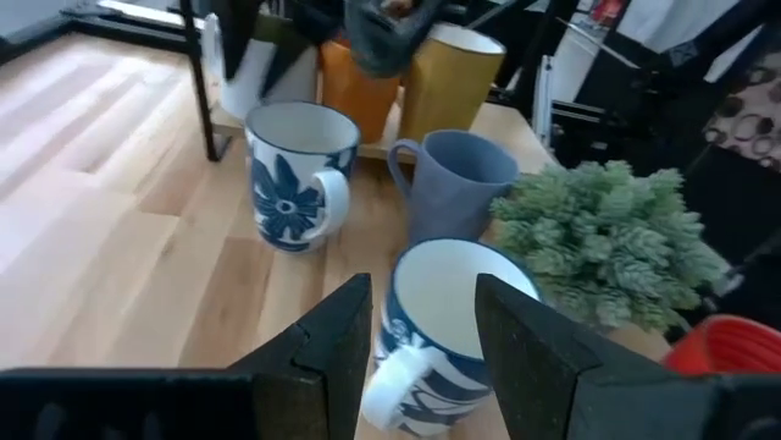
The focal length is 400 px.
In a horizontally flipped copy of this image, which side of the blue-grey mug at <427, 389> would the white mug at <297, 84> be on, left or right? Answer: Right.
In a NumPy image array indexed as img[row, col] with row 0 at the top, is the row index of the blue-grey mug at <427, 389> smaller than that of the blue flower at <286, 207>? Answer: No.
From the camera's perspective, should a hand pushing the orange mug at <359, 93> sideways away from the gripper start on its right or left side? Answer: Right.
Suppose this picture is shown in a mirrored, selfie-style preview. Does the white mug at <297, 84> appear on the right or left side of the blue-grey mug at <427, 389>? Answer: Right.
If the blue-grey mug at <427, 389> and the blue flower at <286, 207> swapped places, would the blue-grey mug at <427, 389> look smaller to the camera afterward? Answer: Yes.
